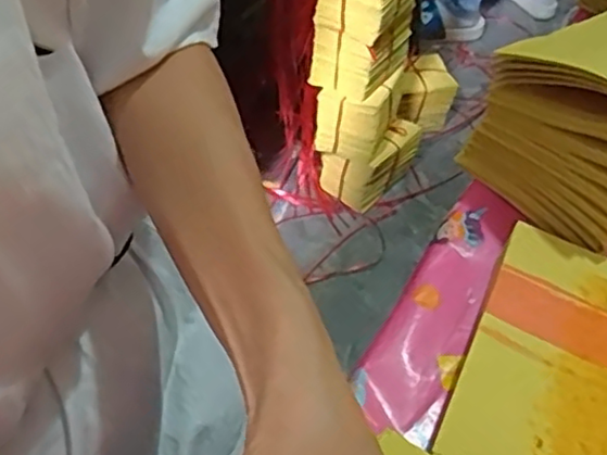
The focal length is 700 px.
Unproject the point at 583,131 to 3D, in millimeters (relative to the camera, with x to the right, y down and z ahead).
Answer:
(164, -56, 400)

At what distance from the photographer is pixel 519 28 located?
174.9cm

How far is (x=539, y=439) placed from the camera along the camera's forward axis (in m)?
0.348

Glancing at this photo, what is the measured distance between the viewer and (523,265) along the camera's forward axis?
40.6 centimetres

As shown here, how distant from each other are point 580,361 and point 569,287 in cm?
4.6

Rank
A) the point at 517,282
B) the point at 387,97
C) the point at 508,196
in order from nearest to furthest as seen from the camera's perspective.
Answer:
the point at 517,282 < the point at 508,196 < the point at 387,97

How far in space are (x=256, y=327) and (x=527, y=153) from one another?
0.250 m

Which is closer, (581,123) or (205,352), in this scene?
(581,123)

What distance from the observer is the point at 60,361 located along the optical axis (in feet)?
1.279

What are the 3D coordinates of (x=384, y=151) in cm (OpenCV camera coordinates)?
(15.9, -14.9, 135.0)

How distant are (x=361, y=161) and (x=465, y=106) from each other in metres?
0.381

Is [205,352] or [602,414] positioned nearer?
[602,414]

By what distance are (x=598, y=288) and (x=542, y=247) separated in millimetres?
40

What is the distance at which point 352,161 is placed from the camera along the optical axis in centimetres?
131.1

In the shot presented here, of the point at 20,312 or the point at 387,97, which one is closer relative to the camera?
the point at 20,312

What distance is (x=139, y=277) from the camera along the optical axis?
452 millimetres

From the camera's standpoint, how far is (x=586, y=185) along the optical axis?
1.354 feet

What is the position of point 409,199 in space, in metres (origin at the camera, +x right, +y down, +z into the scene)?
(0.219, -0.058, 1.422)

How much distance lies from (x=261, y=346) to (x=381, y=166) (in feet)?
3.650

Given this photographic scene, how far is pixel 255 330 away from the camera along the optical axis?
269mm

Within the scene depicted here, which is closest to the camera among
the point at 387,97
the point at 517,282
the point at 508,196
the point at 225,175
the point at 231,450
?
the point at 225,175

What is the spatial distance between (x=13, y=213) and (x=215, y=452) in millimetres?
310

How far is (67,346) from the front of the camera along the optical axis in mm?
396
